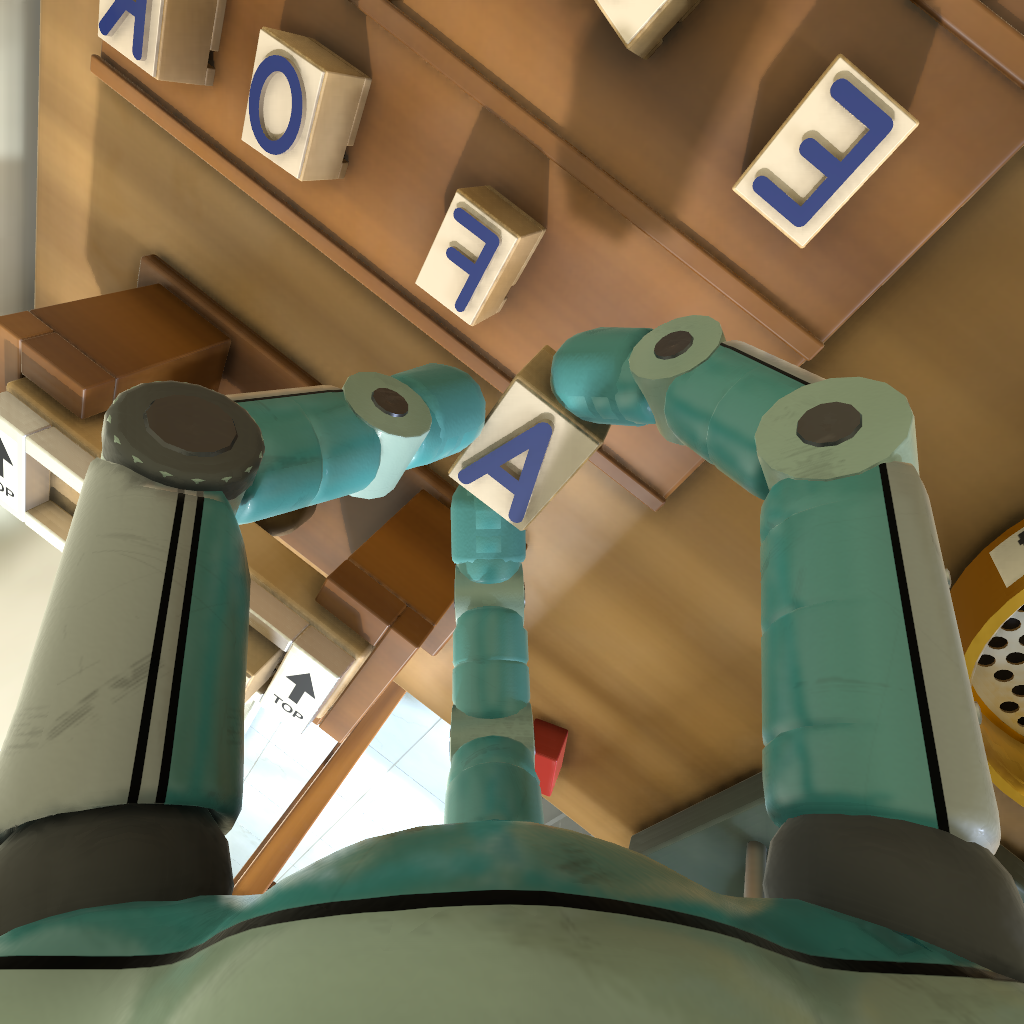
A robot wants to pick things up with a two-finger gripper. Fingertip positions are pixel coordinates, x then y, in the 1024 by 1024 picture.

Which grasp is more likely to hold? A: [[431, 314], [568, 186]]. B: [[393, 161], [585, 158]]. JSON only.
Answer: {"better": "A", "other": "slips"}

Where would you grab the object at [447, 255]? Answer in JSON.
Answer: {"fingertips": [[430, 207], [547, 297]]}

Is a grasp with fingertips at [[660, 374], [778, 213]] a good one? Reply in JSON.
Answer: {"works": false, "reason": "finger_hits_object"}

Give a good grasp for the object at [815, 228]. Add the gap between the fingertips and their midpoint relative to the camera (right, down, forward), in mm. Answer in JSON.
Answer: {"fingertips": [[746, 94], [887, 217]], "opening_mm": 45, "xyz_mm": [73, -85, 144]}

